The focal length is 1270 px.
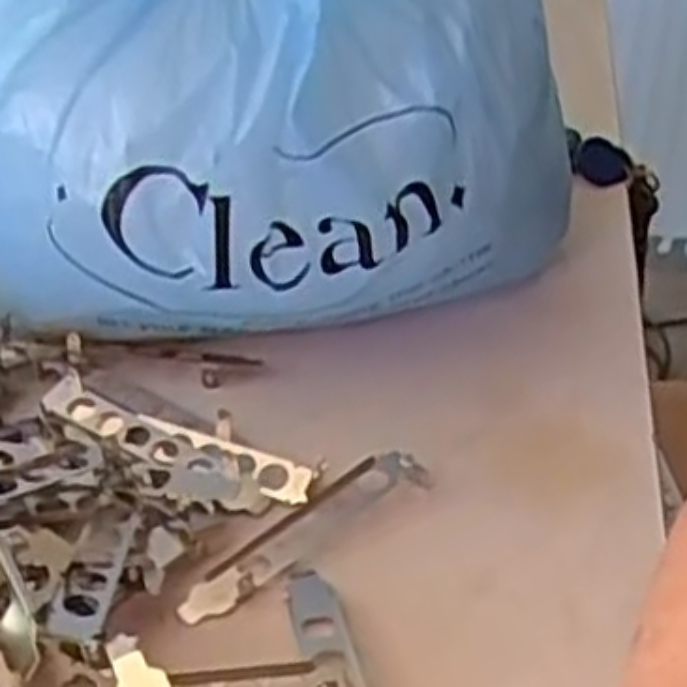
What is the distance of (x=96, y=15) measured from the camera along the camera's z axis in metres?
0.554

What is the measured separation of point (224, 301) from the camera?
22.24 inches

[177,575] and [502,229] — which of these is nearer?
[177,575]

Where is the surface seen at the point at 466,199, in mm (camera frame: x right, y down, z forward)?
(56, -64, 574)

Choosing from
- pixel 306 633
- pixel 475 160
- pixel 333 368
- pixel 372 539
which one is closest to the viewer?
pixel 306 633

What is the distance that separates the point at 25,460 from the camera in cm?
50.6

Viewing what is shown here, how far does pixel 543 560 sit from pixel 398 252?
0.488ft

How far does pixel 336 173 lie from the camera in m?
0.521

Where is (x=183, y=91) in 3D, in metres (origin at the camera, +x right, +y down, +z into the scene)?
(-0.065, -0.102, 0.522)

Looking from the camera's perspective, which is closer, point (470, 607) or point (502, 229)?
point (470, 607)

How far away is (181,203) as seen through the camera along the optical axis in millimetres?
528

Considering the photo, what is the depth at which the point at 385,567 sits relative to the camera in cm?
49.7

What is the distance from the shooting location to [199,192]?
0.523m

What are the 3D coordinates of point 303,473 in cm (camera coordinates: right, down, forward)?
(-1.7, 5.5, 52.6)

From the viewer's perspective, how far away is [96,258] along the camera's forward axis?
0.552 meters

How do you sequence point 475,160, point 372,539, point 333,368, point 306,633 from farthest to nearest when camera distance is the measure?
point 333,368
point 475,160
point 372,539
point 306,633

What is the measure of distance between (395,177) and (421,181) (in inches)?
0.53

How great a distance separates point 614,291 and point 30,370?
307mm

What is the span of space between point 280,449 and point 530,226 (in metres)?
0.182

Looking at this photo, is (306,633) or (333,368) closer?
(306,633)

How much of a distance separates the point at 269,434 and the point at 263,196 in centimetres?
10.5

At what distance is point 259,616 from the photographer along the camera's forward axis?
0.473 m

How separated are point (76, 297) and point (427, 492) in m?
0.185
